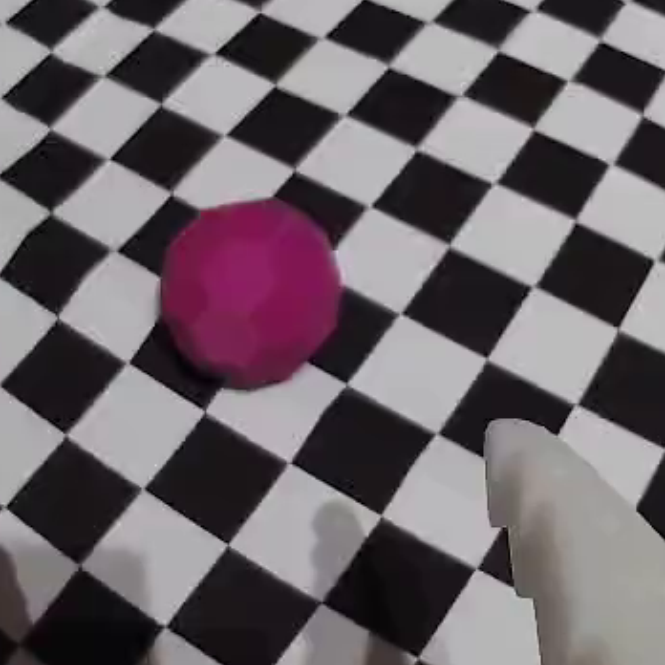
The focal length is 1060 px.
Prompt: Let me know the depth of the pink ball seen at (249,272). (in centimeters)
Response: 18.1

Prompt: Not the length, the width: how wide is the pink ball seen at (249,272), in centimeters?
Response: 3.4

